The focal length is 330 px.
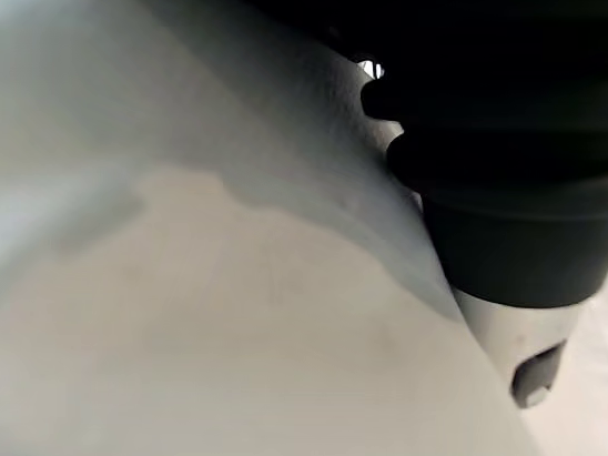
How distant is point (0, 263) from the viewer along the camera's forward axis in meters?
0.067

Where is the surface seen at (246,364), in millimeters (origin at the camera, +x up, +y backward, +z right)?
(-32, -78, -13)

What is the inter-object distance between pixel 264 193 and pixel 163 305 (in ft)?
0.118

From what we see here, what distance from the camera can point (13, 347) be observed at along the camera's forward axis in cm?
6.3

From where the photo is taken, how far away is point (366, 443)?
2.83 inches

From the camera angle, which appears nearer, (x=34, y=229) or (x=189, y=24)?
(x=34, y=229)

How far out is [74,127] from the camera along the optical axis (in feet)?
0.263

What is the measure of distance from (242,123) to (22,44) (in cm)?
5.7

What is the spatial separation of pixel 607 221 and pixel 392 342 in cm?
4.9

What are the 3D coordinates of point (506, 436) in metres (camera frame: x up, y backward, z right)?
(-0.049, -0.078, 0.048)

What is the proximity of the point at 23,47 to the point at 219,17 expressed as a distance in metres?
0.050

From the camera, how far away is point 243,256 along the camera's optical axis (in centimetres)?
8.6

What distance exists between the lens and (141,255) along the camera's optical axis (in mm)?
74

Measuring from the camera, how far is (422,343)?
0.264ft

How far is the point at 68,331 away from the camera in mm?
66

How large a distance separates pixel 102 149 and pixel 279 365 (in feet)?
0.214

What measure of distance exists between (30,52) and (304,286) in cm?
9.0

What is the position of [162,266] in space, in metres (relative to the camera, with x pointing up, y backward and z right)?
(-0.009, -0.079, -0.033)

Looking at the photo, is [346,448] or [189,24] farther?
[189,24]

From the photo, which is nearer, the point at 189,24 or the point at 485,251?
the point at 485,251

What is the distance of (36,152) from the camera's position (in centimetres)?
7.6
